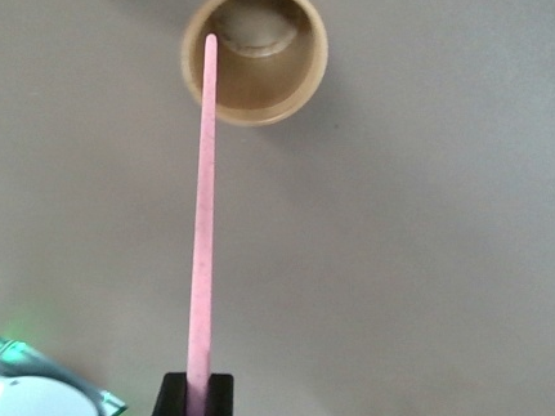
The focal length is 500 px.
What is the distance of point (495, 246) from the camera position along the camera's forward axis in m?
0.509

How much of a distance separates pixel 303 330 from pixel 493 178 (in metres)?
0.254

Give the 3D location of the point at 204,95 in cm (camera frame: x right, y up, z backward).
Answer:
(-3.3, 5.0, -22.4)

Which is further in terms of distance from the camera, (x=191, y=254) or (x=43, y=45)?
(x=191, y=254)

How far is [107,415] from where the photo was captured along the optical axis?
0.649 metres

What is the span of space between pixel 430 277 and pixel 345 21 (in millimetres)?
277

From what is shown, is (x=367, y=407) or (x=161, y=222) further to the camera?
(x=367, y=407)

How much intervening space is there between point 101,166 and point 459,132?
1.042ft

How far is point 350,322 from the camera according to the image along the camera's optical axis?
562mm

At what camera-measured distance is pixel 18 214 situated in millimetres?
471

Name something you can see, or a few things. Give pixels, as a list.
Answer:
- chopstick (198, 235)

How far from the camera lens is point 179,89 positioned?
412 millimetres

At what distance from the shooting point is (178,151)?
0.441m

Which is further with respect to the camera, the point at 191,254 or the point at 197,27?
the point at 191,254

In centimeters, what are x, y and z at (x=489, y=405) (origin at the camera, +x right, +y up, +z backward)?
(26.8, -25.1, -64.7)

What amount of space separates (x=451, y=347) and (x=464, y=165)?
238mm

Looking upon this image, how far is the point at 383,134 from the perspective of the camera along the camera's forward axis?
1.445ft

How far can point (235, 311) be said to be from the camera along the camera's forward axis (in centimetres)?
54.8
